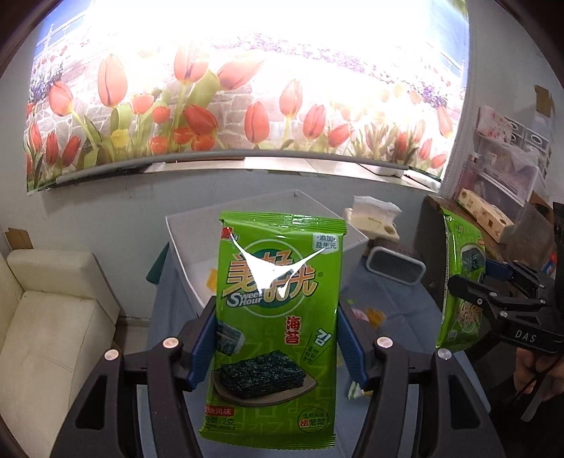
which is nearer, the surface at x=112, y=143 or the surface at x=264, y=231
the surface at x=264, y=231
Pick the nearer of the surface at x=369, y=132 and the surface at x=397, y=273.
the surface at x=397, y=273
What is the distance between the camera and the surface at x=242, y=177, in inches?
21.2 inches
The surface at x=432, y=216 is less than 55 inches from camera, true? True or false?
true
The surface at x=264, y=231 from the surface at x=432, y=216, distance, in inches?
37.0 inches
Say whether the surface at x=361, y=264 is located less than 7 inches from the camera that shot this. True or false?
false
